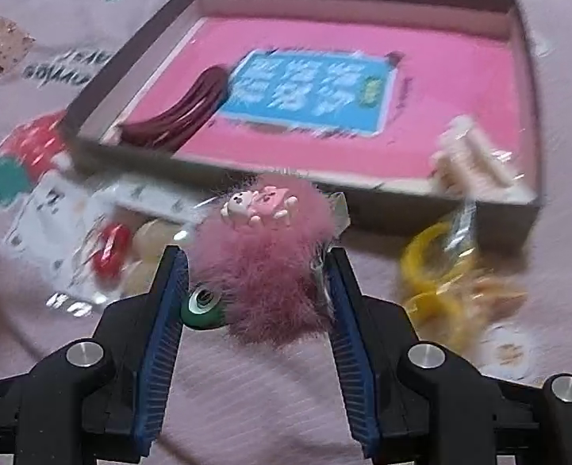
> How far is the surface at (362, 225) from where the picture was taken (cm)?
I'd estimate 26.3 cm.
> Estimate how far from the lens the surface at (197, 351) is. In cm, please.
23.1 cm or so.
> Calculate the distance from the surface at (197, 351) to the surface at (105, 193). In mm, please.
It's about 106 mm.
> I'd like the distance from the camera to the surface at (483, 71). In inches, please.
Looks like 13.3 in.
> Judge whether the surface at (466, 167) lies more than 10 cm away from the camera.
yes
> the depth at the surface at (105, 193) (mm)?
Roughly 265 mm.
